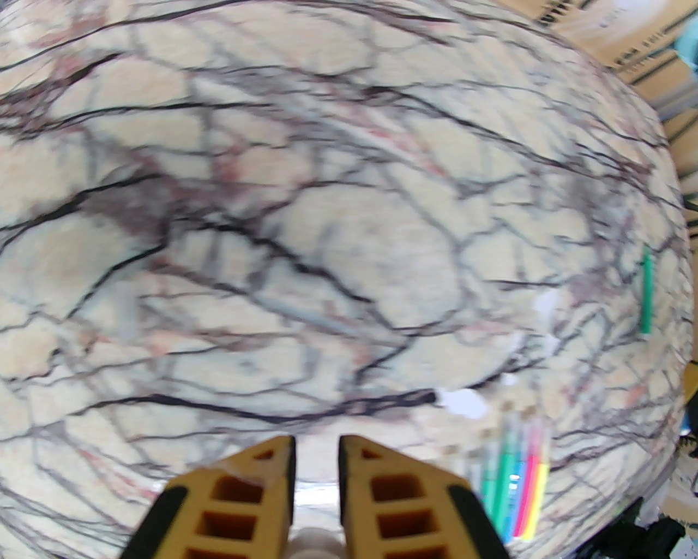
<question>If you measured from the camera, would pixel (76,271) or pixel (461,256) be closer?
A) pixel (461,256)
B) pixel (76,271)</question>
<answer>B)</answer>
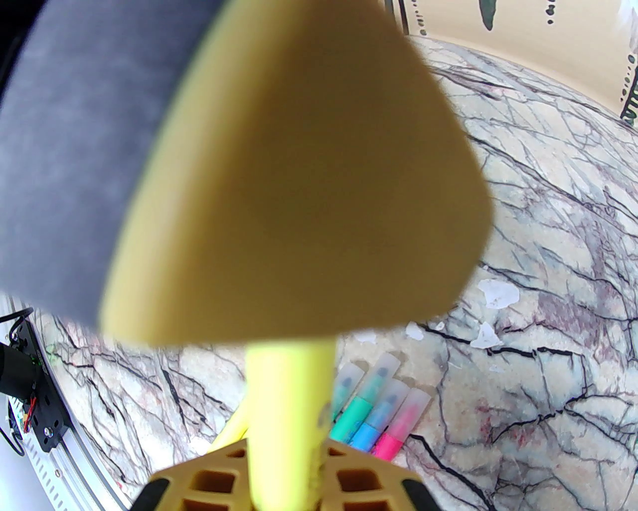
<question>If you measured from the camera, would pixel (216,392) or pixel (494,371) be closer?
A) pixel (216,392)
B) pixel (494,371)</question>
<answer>B)</answer>
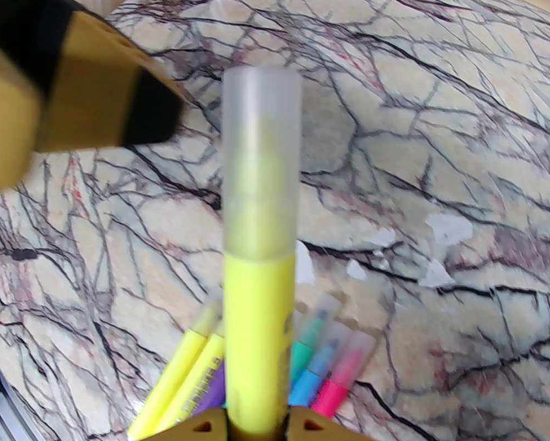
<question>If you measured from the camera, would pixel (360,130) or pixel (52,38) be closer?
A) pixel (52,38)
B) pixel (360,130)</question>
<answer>A)</answer>
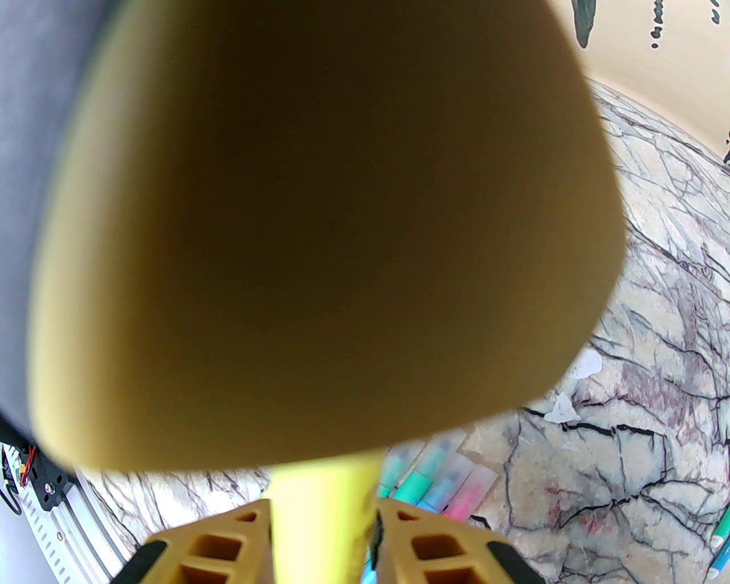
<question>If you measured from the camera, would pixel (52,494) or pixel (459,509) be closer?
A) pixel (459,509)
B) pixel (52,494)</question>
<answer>A)</answer>
